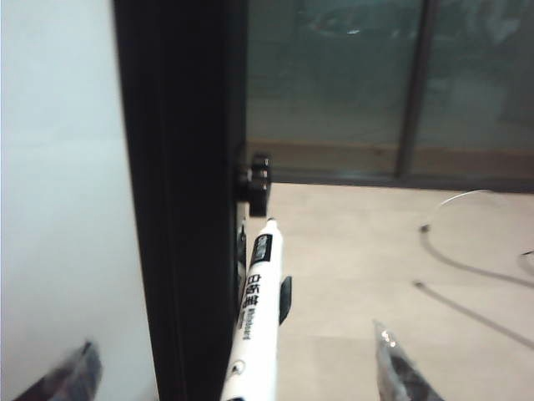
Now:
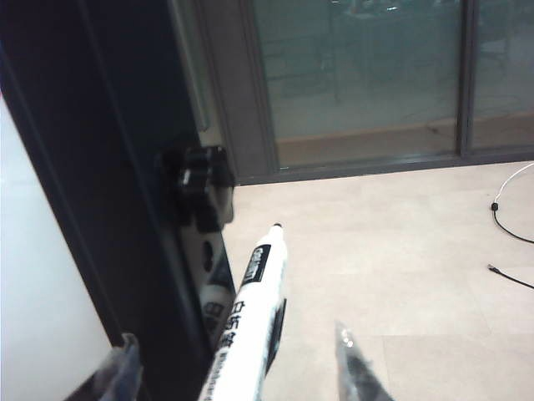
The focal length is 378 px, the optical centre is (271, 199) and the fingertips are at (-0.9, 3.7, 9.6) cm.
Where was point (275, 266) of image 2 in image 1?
[277, 252]
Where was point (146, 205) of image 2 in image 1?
[227, 190]
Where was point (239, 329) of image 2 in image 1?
[259, 294]
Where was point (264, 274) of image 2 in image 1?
[271, 256]
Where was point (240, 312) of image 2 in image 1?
[258, 281]
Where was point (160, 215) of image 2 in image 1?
[232, 199]
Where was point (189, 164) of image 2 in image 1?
[250, 166]
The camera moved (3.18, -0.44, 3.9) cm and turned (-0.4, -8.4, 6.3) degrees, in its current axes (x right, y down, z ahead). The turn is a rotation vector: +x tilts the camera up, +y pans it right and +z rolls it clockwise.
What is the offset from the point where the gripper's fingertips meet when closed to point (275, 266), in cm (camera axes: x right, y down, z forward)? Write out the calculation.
In image 1: (277, 252)
Lens distortion: small
Without the rotation = (277, 252) rotated by (0.4, 8.4, -6.3) degrees = (339, 246)
Parallax in x = 339 - 275 = 64 px
Pixels from centre = 339 - 271 = 68 px
Depth = (focal length × move right - pixels from centre × move ahead) / parallax = (378 × 3.18 - 68 × 3.9) / 64 = (1202.04 - 265.2) / 64 = 936.84 / 64 = 14.6 cm
Right of the camera = (x - centre x) × depth / focal length = (275 - 271) × 14.6 / 378 = 0.2 cm
Down from the camera = (y - centre y) × depth / focal length = (266 - 199) × 14.6 / 378 = 2.6 cm
From the fingertips = (right, down, depth) - fingertips = (0.2, 2.6, 14.6) - (-0.9, 3.7, 9.6) = (1.1, -1.1, 5.0) cm
Between the fingers? no
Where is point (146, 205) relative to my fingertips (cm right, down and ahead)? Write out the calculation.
In image 1: (227, 190)
Lens distortion: small
Without the rotation = (227, 190) rotated by (0.4, 8.4, -6.3) degrees = (282, 189)
Parallax in x = 282 - 146 = 136 px
Pixels from centre = 282 - 271 = 11 px
Depth = (focal length × move right - pixels from centre × move ahead) / parallax = (378 × 3.18 - 11 × 3.9) / 136 = (1202.04 - 42.9) / 136 = 1159.14 / 136 = 8.5 cm
Right of the camera = (x - centre x) × depth / focal length = (146 - 271) × 8.5 / 378 = -2.8 cm
Down from the camera = (y - centre y) × depth / focal length = (205 - 199) × 8.5 / 378 = 0.1 cm
From the fingertips = (right, down, depth) - fingertips = (-2.8, 0.1, 8.5) - (-0.9, 3.7, 9.6) = (-1.9, -3.6, -1.1) cm
Between the fingers? no
